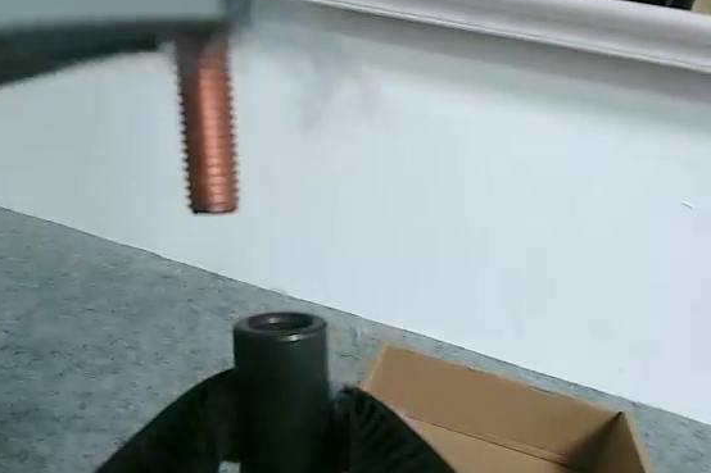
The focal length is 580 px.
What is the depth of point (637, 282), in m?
0.47
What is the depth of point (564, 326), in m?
0.50
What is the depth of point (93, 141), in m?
0.57
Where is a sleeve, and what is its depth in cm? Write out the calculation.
Location: (281, 408)
Opposite edges: (239, 411), (333, 411)
Apparent size = 333 - 239 = 94 px
Real size ≈ 2.0 cm
Depth = focal length × real size / apparent size = 580 × 2.0 / 94 = 12.3 cm
